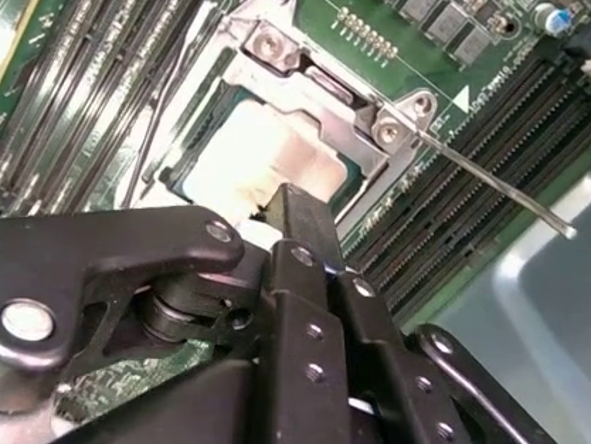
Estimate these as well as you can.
* **depth to the surface at (483,81):** 18 centimetres
* **nearer to lens (the surface at (132,231) / the surface at (44,105)):** the surface at (132,231)
* **the surface at (44,105) to the surface at (380,91) dist:** 10 centimetres
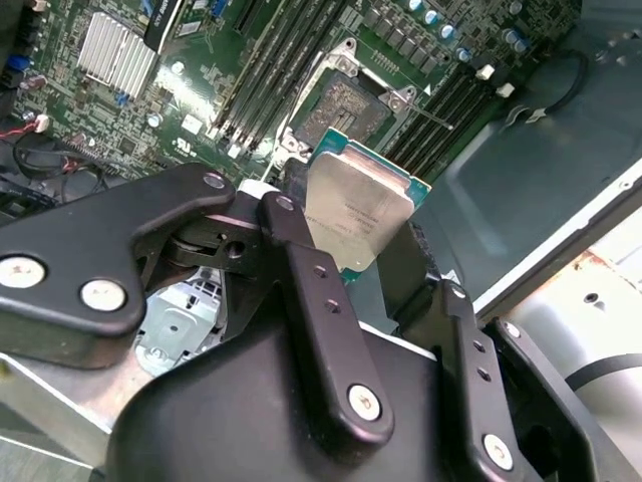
* **depth to the surface at (403,55):** 28 centimetres
* **nearer to lens (the surface at (470,264) / the surface at (114,141)):** the surface at (470,264)
* **the surface at (472,153) to the surface at (470,264) dist:** 11 centimetres
